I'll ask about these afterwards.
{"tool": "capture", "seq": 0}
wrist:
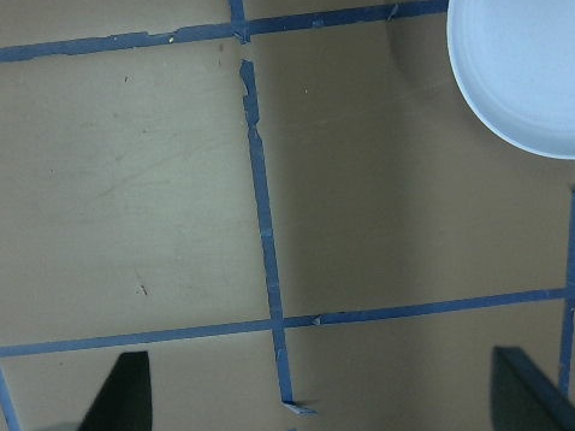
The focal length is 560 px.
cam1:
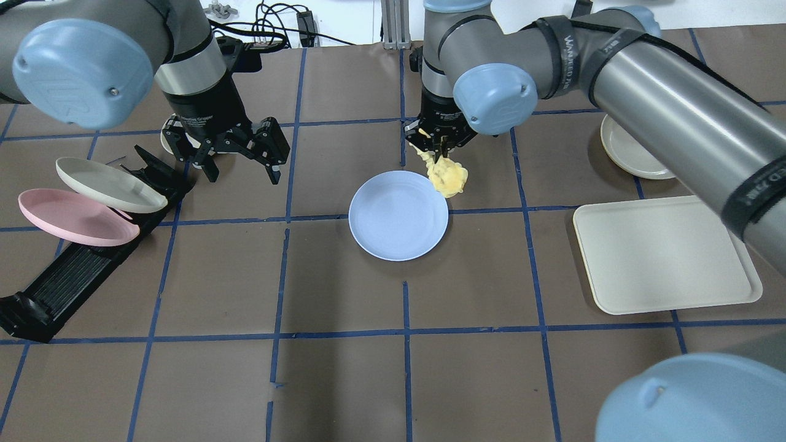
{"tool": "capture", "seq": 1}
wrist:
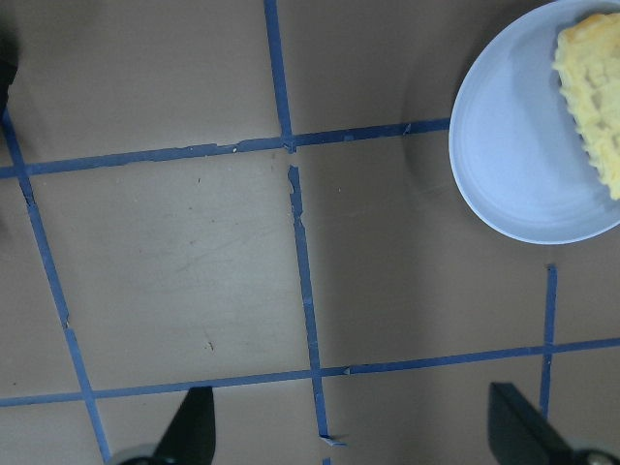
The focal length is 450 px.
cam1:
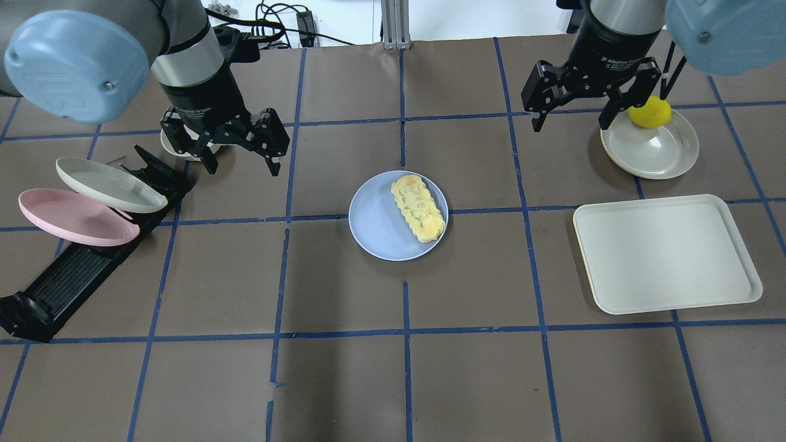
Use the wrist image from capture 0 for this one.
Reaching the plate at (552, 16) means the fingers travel 180 mm to the right, 134 mm up and 236 mm forward.
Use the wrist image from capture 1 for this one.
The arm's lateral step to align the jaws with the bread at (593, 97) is 207 mm to the right.
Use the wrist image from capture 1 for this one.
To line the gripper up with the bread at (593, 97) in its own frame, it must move 144 mm up.
